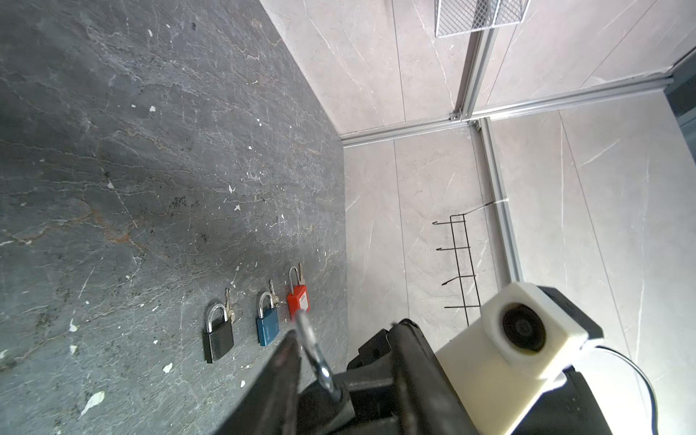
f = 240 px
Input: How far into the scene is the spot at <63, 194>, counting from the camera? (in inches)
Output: Maybe 6.4 inches.
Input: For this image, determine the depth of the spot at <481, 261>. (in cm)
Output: Its depth is about 71.1 centimetres.
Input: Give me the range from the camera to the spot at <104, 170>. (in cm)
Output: Roughly 18.5 centimetres from the viewpoint.
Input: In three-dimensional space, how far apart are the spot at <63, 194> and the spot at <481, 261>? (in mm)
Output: They're about 815 millimetres apart.
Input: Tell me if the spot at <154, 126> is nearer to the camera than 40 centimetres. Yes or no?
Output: yes
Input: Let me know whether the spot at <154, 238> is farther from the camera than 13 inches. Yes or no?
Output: no
